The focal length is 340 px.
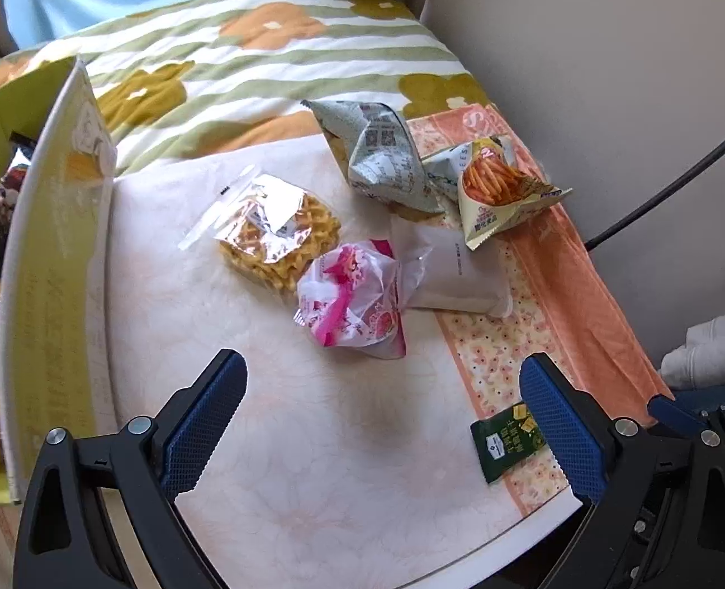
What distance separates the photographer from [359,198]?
303 mm

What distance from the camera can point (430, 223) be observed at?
30.7cm

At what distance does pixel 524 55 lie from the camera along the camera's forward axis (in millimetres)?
700

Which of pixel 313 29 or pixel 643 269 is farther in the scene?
pixel 313 29

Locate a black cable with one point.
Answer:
[720, 150]

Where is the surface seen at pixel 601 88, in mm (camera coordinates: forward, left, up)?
(538, -544, 458)

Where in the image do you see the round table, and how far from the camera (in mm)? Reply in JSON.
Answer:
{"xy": [329, 448], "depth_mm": 220}

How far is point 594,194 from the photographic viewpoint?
665mm

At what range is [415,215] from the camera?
304mm

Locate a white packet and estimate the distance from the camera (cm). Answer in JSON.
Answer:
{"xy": [455, 266], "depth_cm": 25.2}

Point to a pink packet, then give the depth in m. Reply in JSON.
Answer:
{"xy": [354, 303], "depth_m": 0.204}

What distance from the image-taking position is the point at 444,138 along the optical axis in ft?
1.177

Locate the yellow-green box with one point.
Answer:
[50,280]

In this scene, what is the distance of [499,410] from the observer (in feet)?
0.821

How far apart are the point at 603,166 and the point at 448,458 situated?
0.753m

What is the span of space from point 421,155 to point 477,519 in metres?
0.347

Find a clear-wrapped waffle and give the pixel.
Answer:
(279, 230)

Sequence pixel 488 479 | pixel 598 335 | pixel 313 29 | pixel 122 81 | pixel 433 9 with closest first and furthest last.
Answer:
pixel 488 479
pixel 598 335
pixel 122 81
pixel 313 29
pixel 433 9

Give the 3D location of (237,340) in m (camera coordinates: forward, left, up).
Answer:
(0.235, 0.090, -0.034)

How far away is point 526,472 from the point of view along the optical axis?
0.231m

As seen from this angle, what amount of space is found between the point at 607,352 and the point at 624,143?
0.609 metres

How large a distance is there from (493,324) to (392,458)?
13.9 cm

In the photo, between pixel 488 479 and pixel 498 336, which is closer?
pixel 488 479
